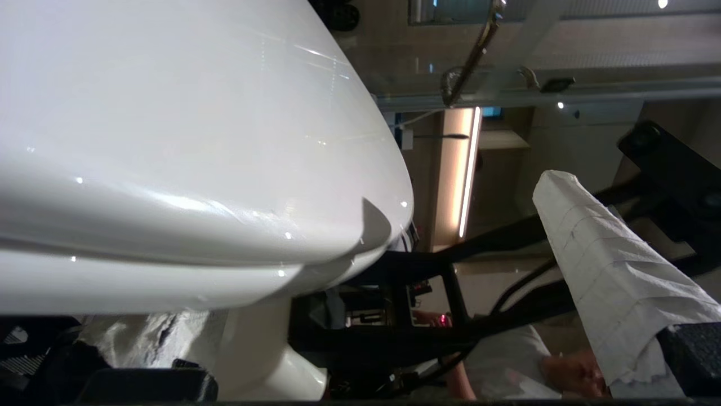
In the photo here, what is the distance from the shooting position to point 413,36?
1511 millimetres

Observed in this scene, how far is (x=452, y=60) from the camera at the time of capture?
5.109 feet

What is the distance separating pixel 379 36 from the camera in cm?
149.7

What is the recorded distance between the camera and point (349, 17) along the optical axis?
1450 millimetres

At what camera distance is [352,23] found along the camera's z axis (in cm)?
146.1

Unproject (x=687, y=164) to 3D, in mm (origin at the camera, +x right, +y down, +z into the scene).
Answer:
(213, -29, 236)

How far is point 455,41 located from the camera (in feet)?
5.029

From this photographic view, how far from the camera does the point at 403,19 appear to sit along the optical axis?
58.26 inches

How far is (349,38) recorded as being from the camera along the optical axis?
1.489m

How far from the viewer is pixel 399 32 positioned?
149.8 cm
